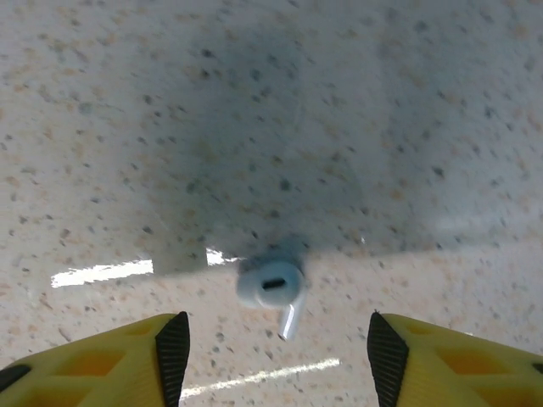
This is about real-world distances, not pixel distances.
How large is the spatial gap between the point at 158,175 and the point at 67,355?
0.05 m

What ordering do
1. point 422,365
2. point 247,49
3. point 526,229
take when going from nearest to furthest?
point 422,365 < point 247,49 < point 526,229

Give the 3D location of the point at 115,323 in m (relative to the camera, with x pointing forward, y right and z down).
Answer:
(0.117, -0.056, 0.041)

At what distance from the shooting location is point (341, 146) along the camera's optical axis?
10.2cm

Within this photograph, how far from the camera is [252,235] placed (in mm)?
110

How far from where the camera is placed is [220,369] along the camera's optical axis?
0.419 feet

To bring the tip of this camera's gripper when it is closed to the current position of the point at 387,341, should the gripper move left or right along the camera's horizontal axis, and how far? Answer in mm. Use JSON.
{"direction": "right", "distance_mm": 26}

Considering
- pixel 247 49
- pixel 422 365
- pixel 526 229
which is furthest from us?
pixel 526 229

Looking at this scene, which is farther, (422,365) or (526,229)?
(526,229)

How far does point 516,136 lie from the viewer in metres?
0.11

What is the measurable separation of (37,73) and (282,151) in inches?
2.79

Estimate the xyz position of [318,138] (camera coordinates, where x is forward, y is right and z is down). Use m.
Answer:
(0.101, 0.014, -0.021)

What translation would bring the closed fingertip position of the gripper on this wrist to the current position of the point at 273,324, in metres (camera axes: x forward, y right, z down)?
(0.029, -0.001, 0.009)

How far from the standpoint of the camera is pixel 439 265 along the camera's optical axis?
0.12 metres

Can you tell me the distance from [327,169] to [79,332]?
4.10 inches

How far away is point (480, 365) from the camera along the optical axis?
0.07m

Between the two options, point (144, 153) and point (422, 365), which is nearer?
point (422, 365)

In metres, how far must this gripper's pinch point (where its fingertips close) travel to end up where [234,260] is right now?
0.03

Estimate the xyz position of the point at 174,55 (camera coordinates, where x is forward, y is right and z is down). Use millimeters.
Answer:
(91, -27, -42)

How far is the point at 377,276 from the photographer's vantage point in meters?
0.12

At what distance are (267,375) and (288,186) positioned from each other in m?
0.08

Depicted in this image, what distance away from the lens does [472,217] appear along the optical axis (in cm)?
11.4

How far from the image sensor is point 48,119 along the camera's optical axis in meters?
0.09

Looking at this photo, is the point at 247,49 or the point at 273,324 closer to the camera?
the point at 247,49

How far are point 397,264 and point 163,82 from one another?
0.10 m

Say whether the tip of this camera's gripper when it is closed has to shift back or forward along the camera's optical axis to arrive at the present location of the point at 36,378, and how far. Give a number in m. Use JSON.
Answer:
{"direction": "back", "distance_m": 0.035}

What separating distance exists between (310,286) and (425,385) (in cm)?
6.0
